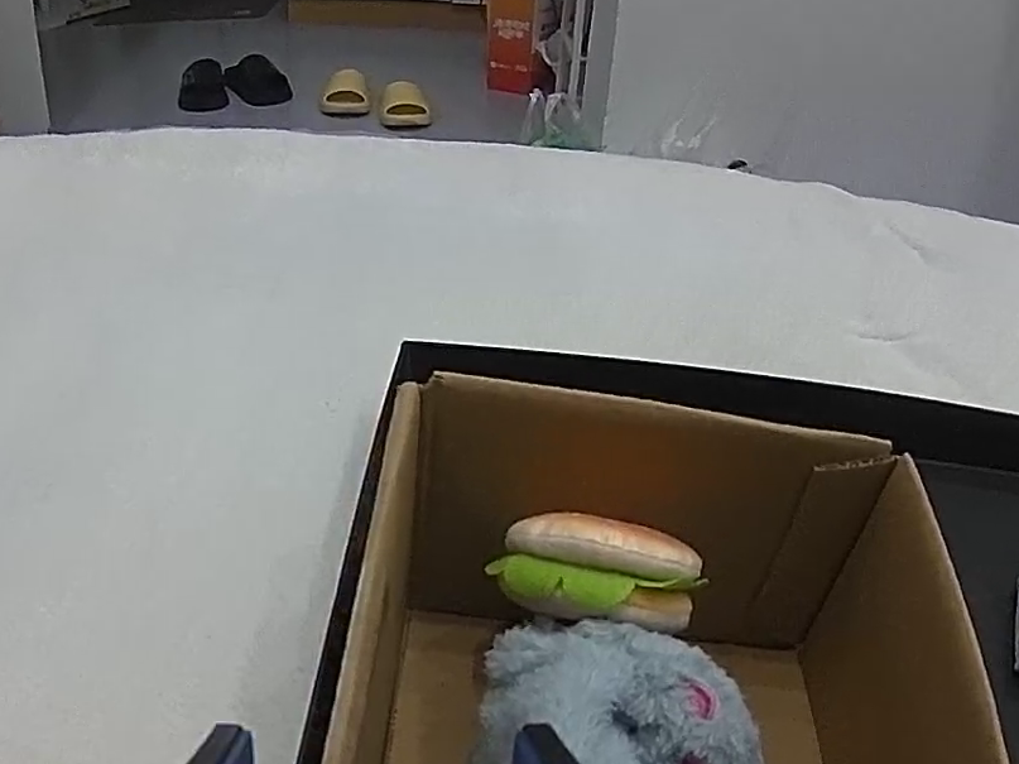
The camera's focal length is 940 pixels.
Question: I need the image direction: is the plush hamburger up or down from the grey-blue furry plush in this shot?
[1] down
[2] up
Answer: 2

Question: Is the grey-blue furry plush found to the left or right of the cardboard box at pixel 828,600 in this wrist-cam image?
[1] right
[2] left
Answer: 2

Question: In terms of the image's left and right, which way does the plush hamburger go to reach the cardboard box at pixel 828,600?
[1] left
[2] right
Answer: 2

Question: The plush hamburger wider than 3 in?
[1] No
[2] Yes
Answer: 1

